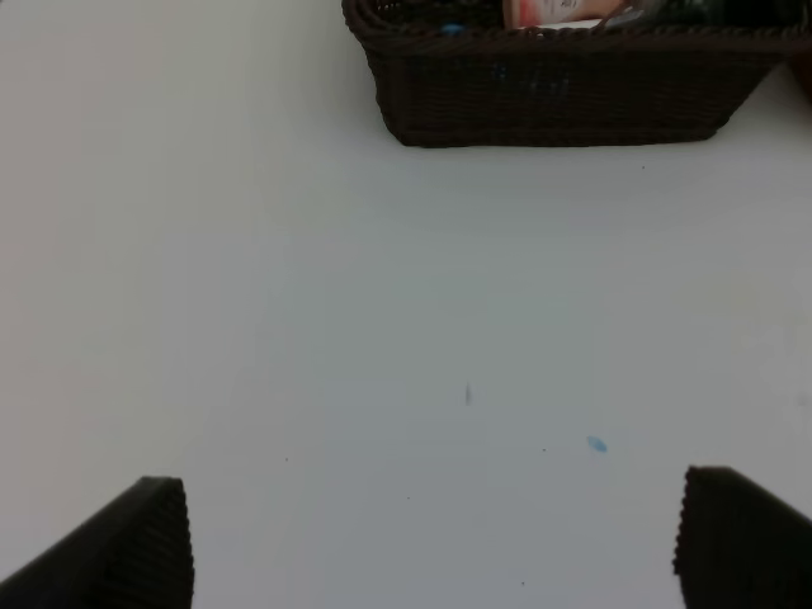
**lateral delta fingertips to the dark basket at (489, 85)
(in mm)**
47mm to the right

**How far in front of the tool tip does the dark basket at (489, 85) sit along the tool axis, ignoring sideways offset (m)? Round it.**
approximately 0.40m

